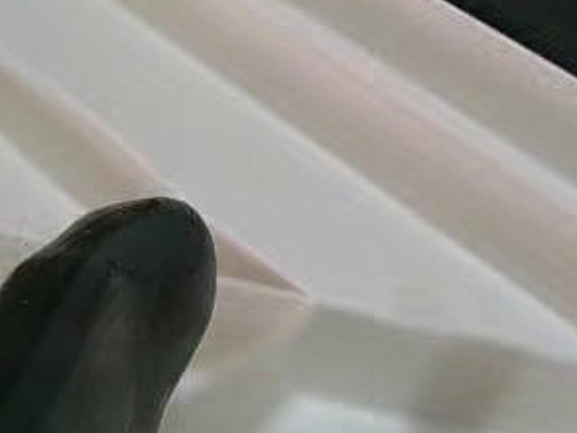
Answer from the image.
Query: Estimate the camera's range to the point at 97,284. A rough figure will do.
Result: 74 millimeters
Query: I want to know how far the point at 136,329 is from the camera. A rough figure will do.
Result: 78 millimeters
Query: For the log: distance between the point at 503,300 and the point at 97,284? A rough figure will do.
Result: 129 millimeters
